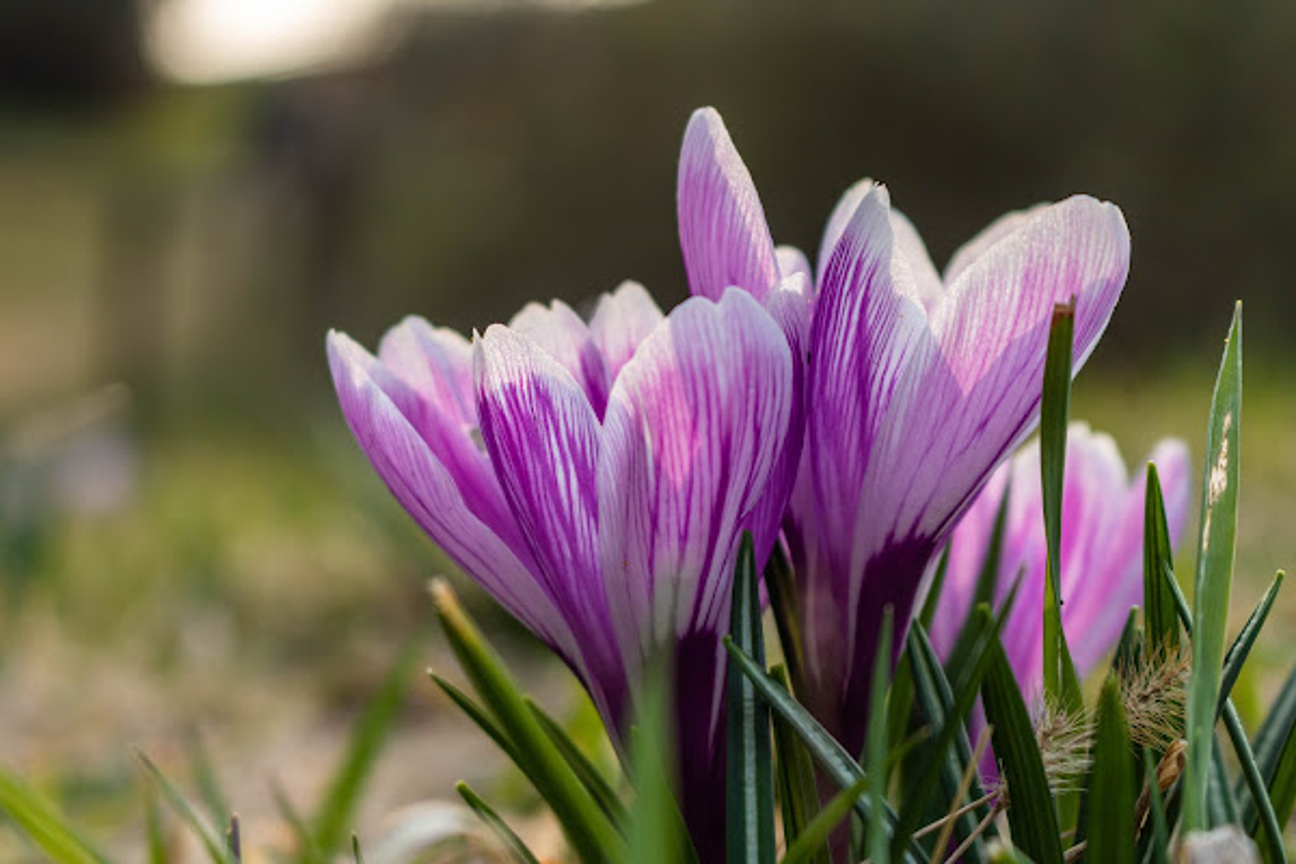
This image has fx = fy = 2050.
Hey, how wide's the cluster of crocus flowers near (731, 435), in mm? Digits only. 72
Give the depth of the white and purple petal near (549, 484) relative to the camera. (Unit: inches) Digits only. 8
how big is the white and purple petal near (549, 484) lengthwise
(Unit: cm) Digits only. 4
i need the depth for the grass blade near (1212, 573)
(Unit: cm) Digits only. 19
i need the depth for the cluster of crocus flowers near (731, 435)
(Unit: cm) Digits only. 20
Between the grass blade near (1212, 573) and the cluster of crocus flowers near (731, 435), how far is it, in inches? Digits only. 2
